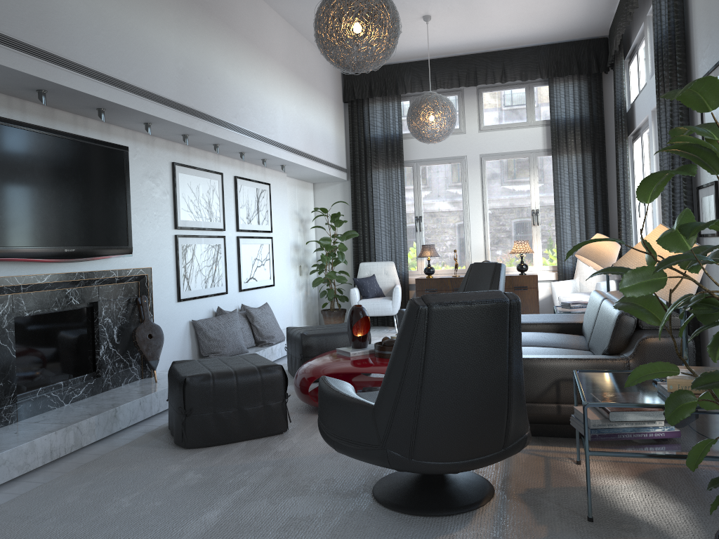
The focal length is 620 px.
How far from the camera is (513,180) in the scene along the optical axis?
298 inches

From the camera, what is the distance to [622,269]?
177cm

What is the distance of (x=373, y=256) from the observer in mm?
7888

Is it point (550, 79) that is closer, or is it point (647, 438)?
point (647, 438)

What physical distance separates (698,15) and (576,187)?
11.5ft

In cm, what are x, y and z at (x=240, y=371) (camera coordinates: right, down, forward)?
(-63, 67, 328)

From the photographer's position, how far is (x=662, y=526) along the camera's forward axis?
209cm

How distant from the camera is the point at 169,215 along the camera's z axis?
15.6ft

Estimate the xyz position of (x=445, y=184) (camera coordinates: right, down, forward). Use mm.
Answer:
(1076, -747, 7786)

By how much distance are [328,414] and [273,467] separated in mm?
616

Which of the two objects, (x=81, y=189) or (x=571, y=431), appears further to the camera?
(x=81, y=189)

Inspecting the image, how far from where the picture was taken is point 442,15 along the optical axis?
6289 millimetres

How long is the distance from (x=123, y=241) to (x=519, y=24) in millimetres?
4778

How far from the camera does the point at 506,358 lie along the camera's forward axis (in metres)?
2.05

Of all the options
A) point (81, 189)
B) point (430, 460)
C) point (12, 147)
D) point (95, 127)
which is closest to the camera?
point (430, 460)

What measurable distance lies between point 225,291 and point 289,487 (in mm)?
3163

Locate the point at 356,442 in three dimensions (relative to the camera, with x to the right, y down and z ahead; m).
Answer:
(-0.01, 0.70, 2.21)

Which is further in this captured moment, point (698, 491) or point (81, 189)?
point (81, 189)

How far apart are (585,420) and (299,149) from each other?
15.7 feet

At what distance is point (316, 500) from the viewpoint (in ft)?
7.93

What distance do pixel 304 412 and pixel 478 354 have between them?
202 centimetres

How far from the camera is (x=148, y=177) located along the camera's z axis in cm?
453

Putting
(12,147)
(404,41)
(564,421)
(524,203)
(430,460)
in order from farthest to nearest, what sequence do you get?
(524,203) → (404,41) → (12,147) → (564,421) → (430,460)
